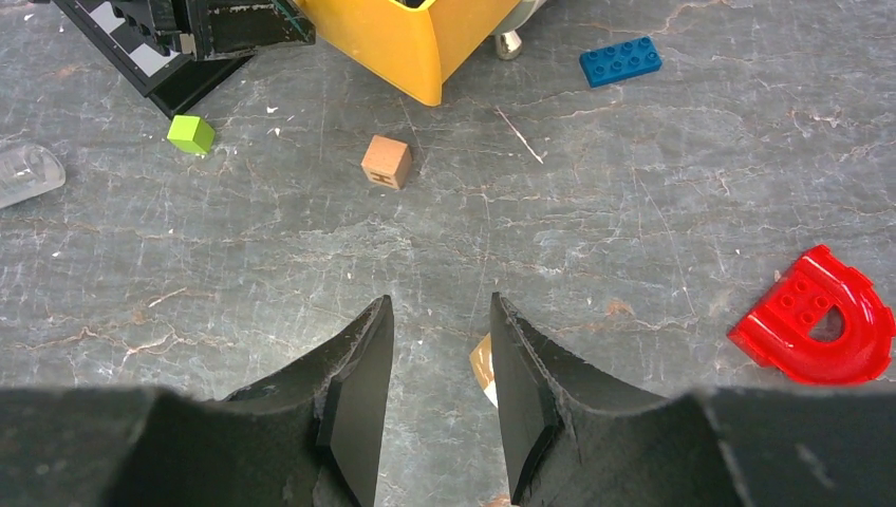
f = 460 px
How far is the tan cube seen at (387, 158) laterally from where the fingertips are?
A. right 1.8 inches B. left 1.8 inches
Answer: B
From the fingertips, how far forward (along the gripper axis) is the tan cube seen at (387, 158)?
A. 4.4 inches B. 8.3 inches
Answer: B
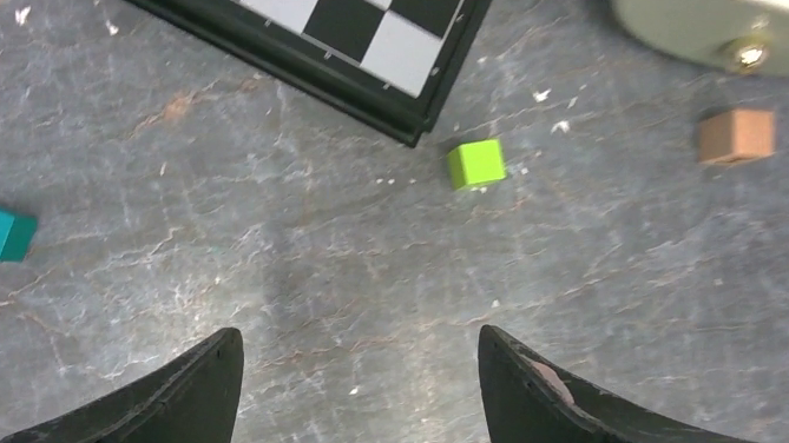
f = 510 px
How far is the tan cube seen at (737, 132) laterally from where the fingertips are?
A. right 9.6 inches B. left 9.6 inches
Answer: A
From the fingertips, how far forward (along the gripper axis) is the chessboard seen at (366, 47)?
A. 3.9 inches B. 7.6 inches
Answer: B
